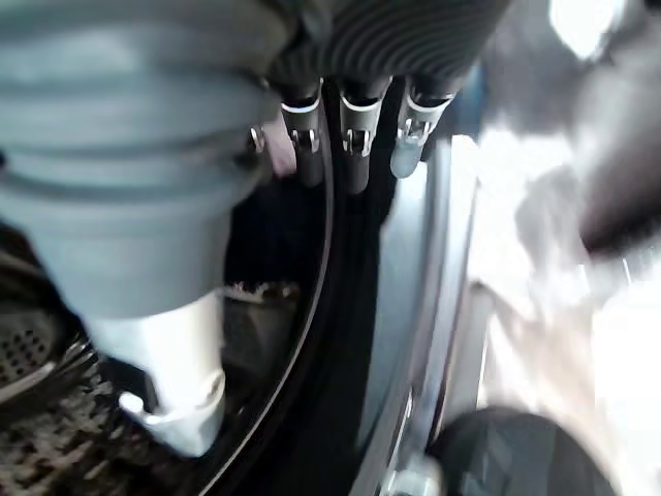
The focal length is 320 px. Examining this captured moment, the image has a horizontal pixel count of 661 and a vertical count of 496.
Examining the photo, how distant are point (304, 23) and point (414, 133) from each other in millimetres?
85

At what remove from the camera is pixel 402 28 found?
64mm

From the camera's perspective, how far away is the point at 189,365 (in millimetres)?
81

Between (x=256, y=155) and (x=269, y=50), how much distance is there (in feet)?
0.061

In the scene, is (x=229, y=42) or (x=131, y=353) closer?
(x=229, y=42)

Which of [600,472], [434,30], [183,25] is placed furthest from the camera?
[600,472]

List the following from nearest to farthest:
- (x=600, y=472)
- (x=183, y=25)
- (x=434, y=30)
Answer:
(x=183, y=25) < (x=434, y=30) < (x=600, y=472)

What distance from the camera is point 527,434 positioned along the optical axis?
0.237m

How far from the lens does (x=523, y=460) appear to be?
0.225 metres

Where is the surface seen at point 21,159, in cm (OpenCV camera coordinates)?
(-4.5, -1.6, 5.1)

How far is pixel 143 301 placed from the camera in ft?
0.223

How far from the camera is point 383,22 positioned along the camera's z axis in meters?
0.063

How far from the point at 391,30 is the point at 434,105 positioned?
2.30 inches

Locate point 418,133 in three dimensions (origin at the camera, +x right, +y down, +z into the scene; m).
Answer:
(0.042, -0.052, 0.133)

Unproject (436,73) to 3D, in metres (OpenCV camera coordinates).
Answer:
(0.030, -0.046, 0.080)

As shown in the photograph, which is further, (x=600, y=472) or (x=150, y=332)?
(x=600, y=472)

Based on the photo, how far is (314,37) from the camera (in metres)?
0.062

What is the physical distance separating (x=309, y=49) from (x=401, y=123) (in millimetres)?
77

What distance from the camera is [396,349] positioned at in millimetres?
226

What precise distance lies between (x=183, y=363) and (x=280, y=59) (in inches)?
2.80

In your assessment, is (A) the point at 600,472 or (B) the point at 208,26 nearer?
(B) the point at 208,26

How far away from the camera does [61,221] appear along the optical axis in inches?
2.14

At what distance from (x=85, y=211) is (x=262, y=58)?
0.039 meters
